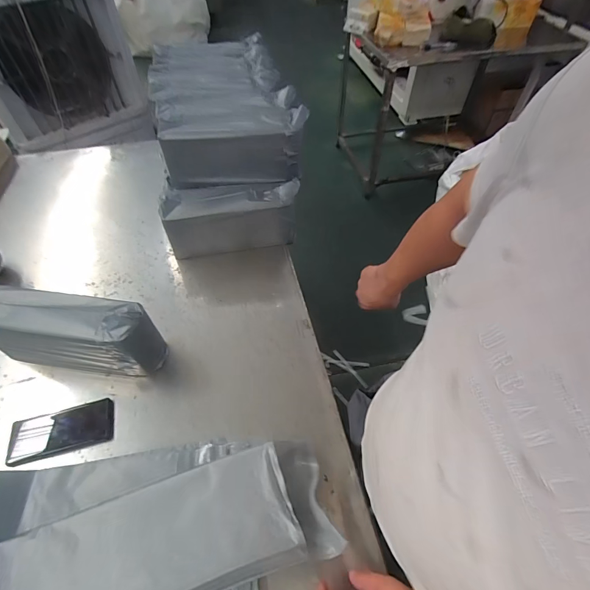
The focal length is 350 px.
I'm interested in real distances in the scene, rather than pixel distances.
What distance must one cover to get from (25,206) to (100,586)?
3.320 ft

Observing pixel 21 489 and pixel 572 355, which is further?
pixel 21 489

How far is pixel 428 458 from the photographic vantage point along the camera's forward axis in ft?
0.968

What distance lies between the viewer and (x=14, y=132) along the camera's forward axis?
5.723 feet

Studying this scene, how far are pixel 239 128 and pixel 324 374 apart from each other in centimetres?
54.5

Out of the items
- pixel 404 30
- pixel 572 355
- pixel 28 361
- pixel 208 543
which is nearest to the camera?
pixel 572 355

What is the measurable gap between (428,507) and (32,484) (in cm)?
59.3

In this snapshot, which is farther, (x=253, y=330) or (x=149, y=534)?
(x=253, y=330)

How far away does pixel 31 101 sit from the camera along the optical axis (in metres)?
1.745

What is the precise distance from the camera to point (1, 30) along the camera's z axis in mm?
1560

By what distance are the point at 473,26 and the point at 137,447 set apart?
2.504 metres

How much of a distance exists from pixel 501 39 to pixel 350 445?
2.495 m

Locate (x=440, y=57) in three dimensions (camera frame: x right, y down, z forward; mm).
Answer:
(774, -1266, 1848)

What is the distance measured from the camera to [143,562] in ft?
1.357

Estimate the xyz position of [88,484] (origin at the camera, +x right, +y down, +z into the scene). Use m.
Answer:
(-0.322, 0.297, 0.538)

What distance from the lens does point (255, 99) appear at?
2.660ft

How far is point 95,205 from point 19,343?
1.637ft

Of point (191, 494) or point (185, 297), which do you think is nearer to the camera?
point (191, 494)

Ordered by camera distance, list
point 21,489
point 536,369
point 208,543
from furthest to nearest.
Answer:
1. point 21,489
2. point 208,543
3. point 536,369

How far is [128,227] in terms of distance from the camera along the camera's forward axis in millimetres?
936

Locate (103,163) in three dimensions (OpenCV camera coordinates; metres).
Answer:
(-0.618, -0.425, 1.116)

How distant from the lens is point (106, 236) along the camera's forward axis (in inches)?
36.07

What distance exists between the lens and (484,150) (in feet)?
5.569
